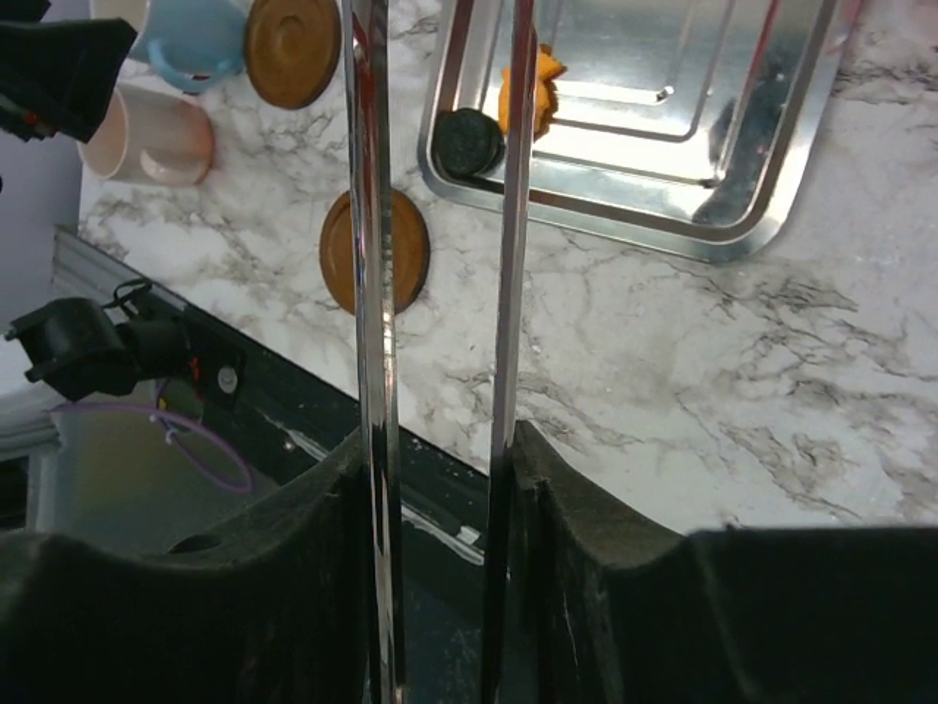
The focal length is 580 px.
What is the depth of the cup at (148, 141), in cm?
54.2
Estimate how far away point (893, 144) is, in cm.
29.7
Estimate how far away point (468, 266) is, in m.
0.44
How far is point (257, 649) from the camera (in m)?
0.06
